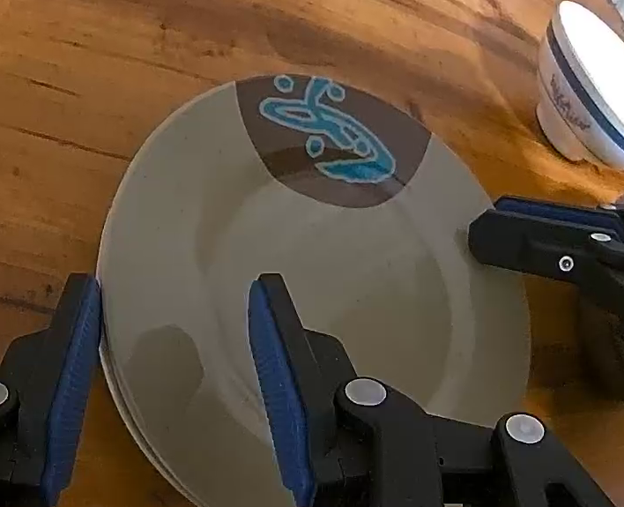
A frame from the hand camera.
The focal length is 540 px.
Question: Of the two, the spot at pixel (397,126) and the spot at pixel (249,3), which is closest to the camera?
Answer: spot at pixel (397,126)

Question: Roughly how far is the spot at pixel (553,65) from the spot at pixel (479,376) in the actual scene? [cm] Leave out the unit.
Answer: 18.8

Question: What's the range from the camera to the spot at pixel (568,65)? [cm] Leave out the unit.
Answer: 25.8

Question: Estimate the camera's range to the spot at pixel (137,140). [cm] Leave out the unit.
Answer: 17.7

